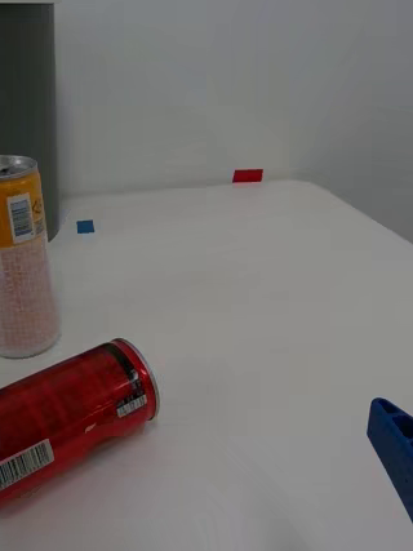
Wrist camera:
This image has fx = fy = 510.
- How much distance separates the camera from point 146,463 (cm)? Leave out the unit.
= 27.8
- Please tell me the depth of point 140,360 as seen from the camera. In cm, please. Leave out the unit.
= 27.9
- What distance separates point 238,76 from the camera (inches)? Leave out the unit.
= 25.5
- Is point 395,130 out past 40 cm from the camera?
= yes
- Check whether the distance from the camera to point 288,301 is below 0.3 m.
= no
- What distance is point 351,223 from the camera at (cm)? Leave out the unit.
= 59.7
